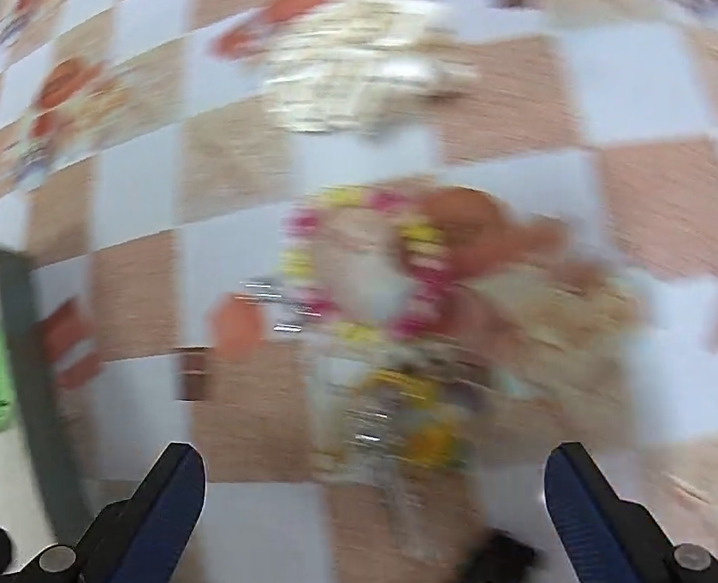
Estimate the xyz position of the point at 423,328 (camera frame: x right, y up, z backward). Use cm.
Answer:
(2.6, -1.5, -21.6)

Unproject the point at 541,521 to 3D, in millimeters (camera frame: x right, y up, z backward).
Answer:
(73, -92, -189)

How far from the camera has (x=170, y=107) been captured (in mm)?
279

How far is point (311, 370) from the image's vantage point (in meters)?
0.228

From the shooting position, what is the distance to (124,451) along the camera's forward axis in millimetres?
250

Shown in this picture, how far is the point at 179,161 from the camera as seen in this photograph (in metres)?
0.269

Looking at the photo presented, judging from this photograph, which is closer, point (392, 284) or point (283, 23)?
point (392, 284)

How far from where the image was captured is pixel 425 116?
9.14 inches

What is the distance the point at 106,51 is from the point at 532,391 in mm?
337

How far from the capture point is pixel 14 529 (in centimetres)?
26.1

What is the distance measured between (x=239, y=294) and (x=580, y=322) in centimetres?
15.3

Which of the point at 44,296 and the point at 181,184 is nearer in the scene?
the point at 181,184

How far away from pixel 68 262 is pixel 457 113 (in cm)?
23.5

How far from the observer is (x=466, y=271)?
0.215 metres

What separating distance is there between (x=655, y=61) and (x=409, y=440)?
0.209 m

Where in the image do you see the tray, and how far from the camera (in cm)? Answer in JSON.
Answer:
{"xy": [27, 380], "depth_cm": 25.2}

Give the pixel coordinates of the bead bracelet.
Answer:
(360, 270)

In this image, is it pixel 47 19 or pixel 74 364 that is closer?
pixel 74 364

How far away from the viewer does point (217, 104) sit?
0.268 m
